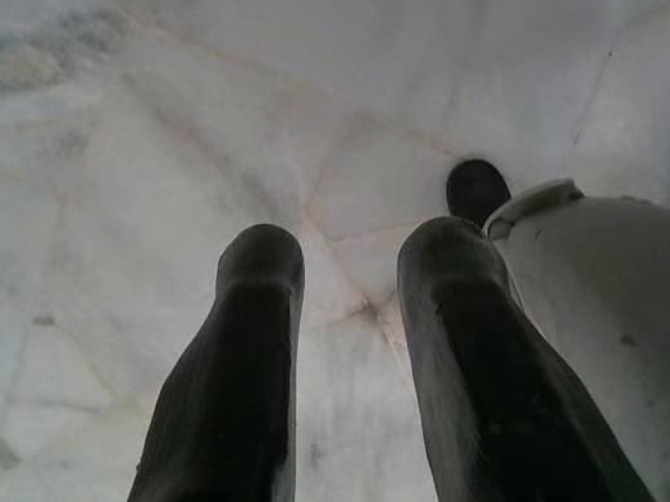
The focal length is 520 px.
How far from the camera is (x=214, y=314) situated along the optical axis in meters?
0.078

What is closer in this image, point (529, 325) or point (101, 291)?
point (529, 325)

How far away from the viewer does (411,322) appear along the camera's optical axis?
91 mm

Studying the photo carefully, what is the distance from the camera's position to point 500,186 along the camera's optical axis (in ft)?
1.905

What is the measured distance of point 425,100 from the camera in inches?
22.72

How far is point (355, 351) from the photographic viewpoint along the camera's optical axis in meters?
0.647

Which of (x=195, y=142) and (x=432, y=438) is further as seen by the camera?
(x=195, y=142)

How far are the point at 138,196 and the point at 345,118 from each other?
26.7cm

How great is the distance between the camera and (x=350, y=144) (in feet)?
1.946

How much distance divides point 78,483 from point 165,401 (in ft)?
2.560

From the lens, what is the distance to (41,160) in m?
0.628

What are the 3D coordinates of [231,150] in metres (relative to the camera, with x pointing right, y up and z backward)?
(-0.122, 0.118, -0.606)

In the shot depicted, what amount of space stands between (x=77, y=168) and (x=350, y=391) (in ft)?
1.429

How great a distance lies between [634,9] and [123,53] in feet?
1.849

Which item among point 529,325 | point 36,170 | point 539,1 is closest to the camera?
point 529,325

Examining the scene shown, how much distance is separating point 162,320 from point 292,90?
32.8cm

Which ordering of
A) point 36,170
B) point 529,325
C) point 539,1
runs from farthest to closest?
point 36,170 > point 539,1 > point 529,325

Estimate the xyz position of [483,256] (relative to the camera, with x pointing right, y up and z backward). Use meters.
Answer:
(0.024, -0.001, -0.087)

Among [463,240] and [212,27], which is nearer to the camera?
[463,240]

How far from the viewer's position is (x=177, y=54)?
23.14 inches

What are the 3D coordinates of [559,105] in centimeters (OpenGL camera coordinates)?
(24.3, 15.8, -56.8)

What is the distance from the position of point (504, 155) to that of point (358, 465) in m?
0.422

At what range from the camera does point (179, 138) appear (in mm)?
608
